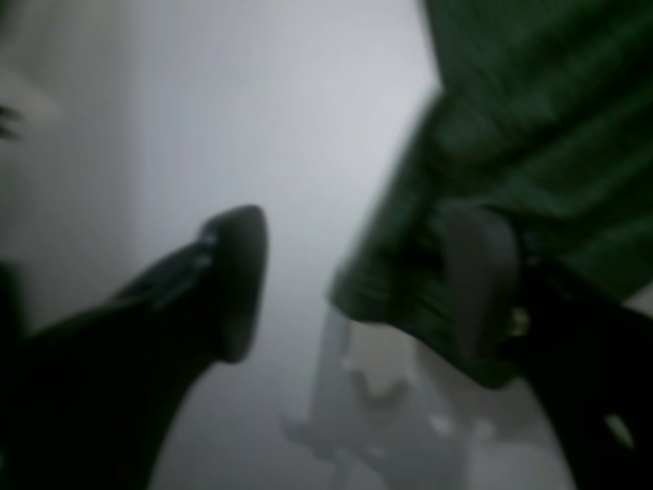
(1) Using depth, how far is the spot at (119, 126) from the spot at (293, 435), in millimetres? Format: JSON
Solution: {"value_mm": 265}
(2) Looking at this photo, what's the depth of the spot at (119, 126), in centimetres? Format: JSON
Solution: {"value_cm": 30.8}
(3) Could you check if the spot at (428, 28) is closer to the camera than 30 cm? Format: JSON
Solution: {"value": true}
